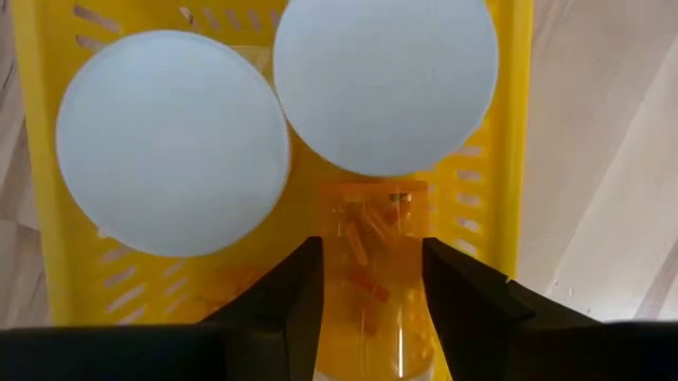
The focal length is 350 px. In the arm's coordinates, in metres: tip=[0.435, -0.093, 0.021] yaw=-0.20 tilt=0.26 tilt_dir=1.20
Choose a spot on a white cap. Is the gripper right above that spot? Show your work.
White cap: at (173, 142)
Where the gripper would land: (378, 250)
Error right in the picture ≈ -0.043 m
Error up in the picture ≈ 0.032 m
Picture right, in the arm's axes = (cos(yaw), sin(yaw)) = (cos(-0.20), sin(-0.20)) = (0.980, -0.199)
Picture up, in the arm's axes = (-sin(yaw), cos(yaw)) = (0.199, 0.980)
Move = error right × picture right + error up × picture up = -0.043 × (0.980, -0.199) + 0.032 × (0.199, 0.980) = (-0.036, 0.040) m
Goal = tip + move = (0.435, -0.093) + (-0.036, 0.040) = (0.399, -0.053) m
Length of the move = √((-0.036)² + 0.040²) = 0.054 m
Lined up (within 0.02 m)? 0.054 ≥ 0.02, so no
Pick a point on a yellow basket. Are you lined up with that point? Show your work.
Yellow basket: at (117, 285)
Where the gripper would land: (378, 250)
Error right in the picture ≈ -0.074 m
Error up in the picture ≈ -0.006 m
Picture right, in the arm's axes = (cos(yaw), sin(yaw)) = (cos(-0.20), sin(-0.20)) = (0.980, -0.199)
Picture up, in the arm's axes = (-sin(yaw), cos(yaw)) = (0.199, 0.980)
Move = error right × picture right + error up × picture up = -0.074 × (0.980, -0.199) + (-0.006) × (0.199, 0.980) = (-0.074, 0.009) m
Goal = tip + move = (0.435, -0.093) + (-0.074, 0.009) = (0.361, -0.084) m
Length of the move = √((-0.074)² + 0.009²) = 0.075 m
Lined up (within 0.02 m)? 0.075 ≥ 0.02, so no
